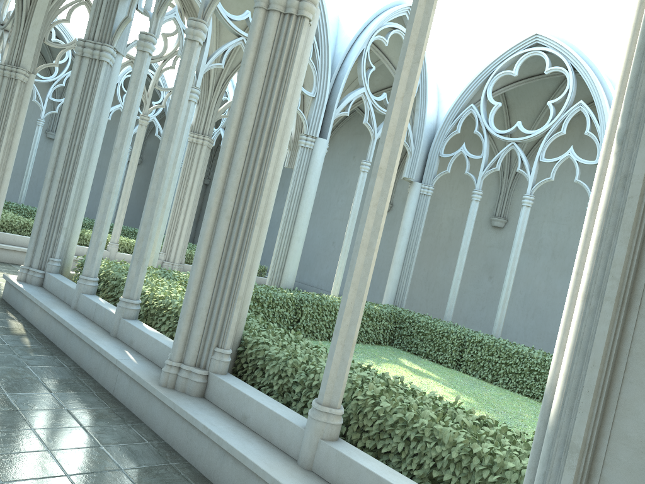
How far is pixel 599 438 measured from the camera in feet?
8.01

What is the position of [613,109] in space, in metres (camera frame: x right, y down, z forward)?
(1.50, -0.68, 2.87)

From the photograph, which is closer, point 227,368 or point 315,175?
point 227,368

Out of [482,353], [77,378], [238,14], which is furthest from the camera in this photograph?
[238,14]

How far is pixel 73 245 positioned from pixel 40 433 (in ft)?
16.1

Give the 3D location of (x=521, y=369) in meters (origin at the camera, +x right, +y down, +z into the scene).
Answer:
(3.80, 2.44, 10.68)

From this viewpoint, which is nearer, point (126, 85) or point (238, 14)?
point (238, 14)

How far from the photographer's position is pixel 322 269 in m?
22.3

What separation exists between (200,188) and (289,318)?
6.13 metres

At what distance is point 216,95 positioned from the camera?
1487 centimetres

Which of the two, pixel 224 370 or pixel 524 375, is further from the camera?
pixel 524 375

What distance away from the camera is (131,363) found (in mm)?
5373

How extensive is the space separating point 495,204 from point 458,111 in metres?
4.55

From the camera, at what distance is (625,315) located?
8.03 feet

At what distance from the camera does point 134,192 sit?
27108 millimetres

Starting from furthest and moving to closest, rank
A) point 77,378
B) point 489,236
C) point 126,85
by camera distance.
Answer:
point 126,85 > point 489,236 > point 77,378

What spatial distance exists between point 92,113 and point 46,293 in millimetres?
2711

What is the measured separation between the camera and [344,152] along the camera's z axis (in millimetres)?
22676

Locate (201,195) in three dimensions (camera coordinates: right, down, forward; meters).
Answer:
(-6.40, -2.46, 29.62)

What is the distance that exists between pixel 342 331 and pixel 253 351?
1513 millimetres

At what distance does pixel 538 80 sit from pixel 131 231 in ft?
50.8

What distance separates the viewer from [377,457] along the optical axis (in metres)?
4.16

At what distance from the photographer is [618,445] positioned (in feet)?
7.85
